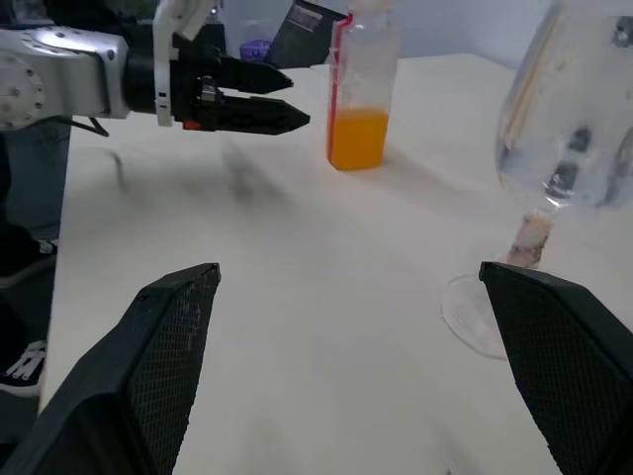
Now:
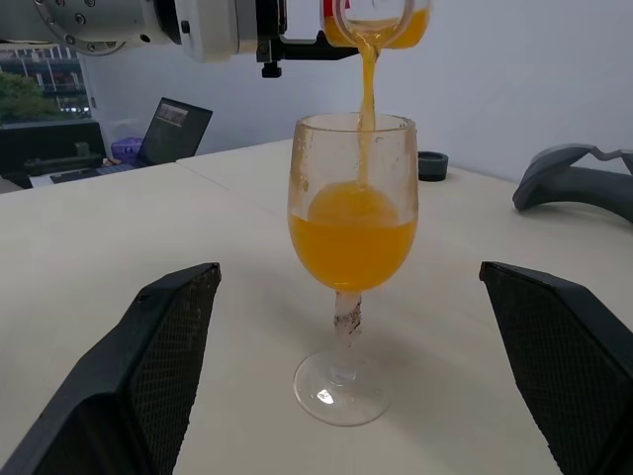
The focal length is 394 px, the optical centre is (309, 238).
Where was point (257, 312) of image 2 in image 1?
[401, 227]
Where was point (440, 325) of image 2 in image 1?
[607, 277]
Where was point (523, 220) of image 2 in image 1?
out of view
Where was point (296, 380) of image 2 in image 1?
[443, 300]
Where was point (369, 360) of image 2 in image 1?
hidden
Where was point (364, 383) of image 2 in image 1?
hidden
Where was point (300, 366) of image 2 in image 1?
[447, 288]
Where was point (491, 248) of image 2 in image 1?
out of view
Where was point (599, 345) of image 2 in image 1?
on the gripper
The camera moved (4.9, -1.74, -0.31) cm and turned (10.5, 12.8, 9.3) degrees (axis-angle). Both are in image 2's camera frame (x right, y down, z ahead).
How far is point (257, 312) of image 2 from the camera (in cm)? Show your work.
In image 1: (401, 227)
Lens distortion: small
Without the rotation = (401, 227) rotated by (-10.5, -12.8, -9.3) degrees = (315, 292)
Parallax in x = 315 - 257 = 58 px
Pixels from centre = 315 - 309 = 6 px
Depth = (focal length * move right - pixels from centre * move ahead) / parallax = (394 * 4.9 - 6 * (-0.31)) / 58 = (1930.6 - (-1.86)) / 58 = 1932.46 / 58 = 33.3 cm
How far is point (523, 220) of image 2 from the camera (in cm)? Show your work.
In image 1: out of view, so can't triangulate
Depth by eye ~ 50.3 cm
